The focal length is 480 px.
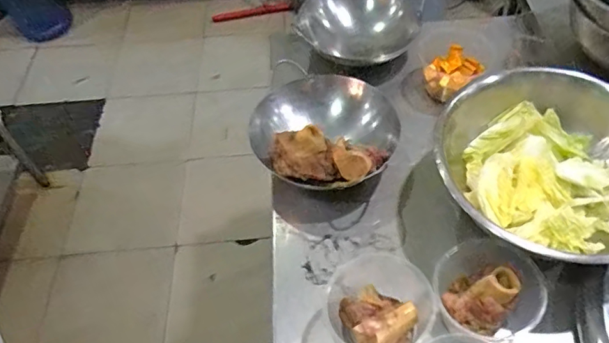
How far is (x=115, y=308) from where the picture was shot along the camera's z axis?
5.451 ft

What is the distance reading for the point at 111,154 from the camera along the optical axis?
2124mm

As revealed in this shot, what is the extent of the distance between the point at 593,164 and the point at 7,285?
1796mm

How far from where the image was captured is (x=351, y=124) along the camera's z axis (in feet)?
2.81

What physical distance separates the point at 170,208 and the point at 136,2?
1.31m

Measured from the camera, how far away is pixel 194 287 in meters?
1.69

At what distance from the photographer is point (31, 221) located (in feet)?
6.25

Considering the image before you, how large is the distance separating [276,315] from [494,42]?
68.1cm

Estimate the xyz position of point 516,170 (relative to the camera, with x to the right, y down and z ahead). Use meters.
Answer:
(0.342, -0.001, 0.748)

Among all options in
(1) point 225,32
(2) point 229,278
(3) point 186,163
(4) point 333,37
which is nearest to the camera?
(4) point 333,37

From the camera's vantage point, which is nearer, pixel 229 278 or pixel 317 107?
pixel 317 107

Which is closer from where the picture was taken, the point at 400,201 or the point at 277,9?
the point at 400,201

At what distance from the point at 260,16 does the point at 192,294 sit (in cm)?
154.7

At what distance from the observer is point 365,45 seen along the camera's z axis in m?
1.04

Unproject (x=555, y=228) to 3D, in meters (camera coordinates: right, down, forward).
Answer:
(0.378, 0.086, 0.686)

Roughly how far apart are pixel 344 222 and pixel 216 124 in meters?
1.43

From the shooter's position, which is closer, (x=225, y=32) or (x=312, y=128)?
(x=312, y=128)

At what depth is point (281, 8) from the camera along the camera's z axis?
2598 mm

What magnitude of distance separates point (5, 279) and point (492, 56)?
67.21 inches

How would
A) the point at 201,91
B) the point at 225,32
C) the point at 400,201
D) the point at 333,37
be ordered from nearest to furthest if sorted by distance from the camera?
the point at 400,201, the point at 333,37, the point at 201,91, the point at 225,32

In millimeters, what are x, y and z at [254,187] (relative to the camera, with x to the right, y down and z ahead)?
(-188, 66, 1896)

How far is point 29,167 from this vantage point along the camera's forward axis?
2045mm

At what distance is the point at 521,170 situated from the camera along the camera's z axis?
74.5cm
